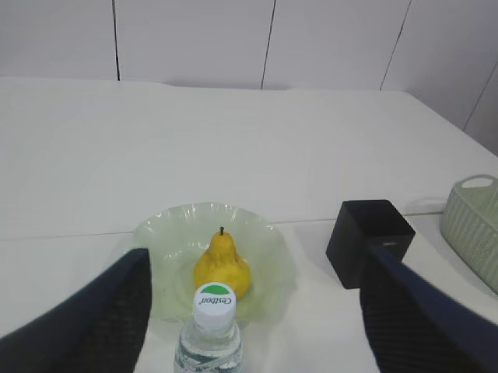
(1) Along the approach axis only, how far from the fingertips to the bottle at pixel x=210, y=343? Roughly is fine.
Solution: 0.12 m
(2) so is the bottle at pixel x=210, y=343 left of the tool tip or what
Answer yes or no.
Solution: yes
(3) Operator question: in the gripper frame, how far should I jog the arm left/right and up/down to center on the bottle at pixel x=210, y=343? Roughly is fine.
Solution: left 0.03 m, then down 0.15 m
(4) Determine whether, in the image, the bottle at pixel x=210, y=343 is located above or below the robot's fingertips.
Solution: below
